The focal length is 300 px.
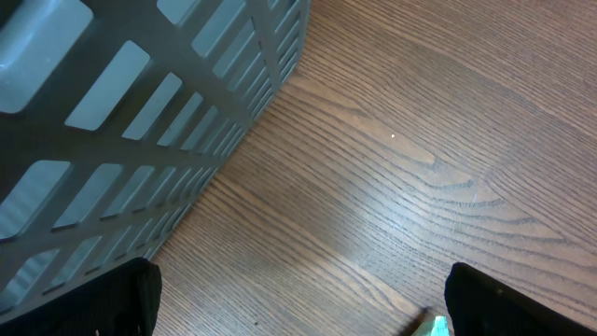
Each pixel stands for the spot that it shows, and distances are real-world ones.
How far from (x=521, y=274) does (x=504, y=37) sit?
218 mm

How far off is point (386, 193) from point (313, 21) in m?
0.180

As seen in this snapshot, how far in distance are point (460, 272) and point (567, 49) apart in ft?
1.014

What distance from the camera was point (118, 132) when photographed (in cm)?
10.3

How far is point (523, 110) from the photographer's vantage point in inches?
10.88

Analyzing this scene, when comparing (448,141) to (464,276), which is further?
(448,141)

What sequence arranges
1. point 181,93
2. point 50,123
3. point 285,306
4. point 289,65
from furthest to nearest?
point 285,306, point 289,65, point 181,93, point 50,123

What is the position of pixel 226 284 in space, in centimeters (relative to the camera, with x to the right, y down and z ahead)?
(-6.9, 10.8, 28.3)

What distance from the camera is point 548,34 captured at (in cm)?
27.9

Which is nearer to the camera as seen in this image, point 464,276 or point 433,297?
point 464,276

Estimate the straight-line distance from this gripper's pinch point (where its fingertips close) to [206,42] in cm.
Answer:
9.1

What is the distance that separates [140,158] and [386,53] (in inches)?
9.53

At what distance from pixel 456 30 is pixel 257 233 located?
268 mm

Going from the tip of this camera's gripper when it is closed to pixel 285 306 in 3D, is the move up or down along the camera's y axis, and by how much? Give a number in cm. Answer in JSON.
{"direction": "down", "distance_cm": 9.3}

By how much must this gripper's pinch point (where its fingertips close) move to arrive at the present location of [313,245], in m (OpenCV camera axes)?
(0.014, 0.037, 0.185)

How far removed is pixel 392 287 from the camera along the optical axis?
0.274 m

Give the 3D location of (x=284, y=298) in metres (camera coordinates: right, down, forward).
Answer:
(-0.015, 0.119, 0.279)

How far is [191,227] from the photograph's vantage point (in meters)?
0.288

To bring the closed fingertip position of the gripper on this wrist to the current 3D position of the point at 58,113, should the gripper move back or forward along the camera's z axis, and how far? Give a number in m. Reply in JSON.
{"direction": "back", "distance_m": 0.020}

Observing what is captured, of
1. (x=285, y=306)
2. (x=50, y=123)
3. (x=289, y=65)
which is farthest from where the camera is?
(x=285, y=306)

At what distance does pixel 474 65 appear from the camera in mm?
281

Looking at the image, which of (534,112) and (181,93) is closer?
(181,93)

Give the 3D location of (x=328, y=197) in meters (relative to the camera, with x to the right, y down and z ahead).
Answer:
(0.027, 0.027, 0.282)

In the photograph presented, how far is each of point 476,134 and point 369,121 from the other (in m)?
0.098

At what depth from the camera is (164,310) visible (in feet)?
0.934

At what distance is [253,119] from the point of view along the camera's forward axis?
10.53 inches

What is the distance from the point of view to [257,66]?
0.611 ft
